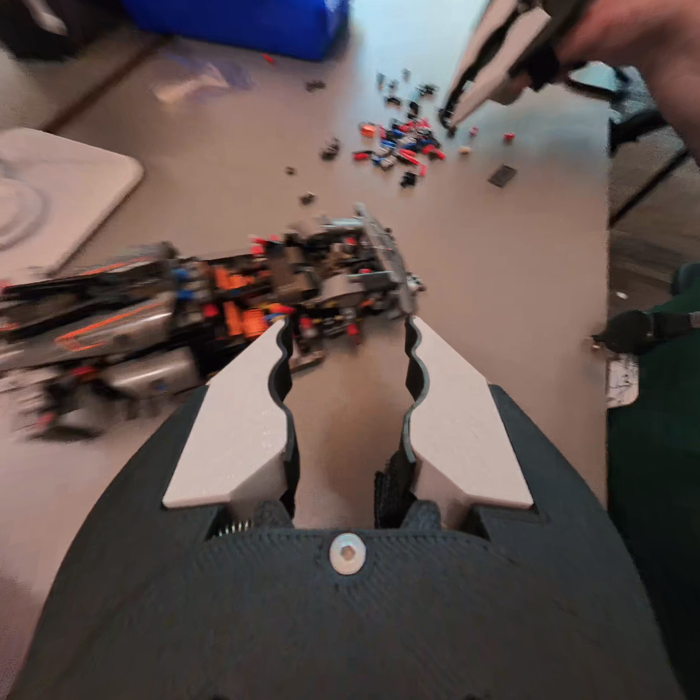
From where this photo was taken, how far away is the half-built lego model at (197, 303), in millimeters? 183 mm
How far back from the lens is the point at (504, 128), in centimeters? 35.2 cm
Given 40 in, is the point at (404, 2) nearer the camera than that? Yes
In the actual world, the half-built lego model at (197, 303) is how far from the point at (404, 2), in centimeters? 62.5 cm
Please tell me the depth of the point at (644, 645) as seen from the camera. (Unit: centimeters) 4.3 cm
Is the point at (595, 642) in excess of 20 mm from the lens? Yes
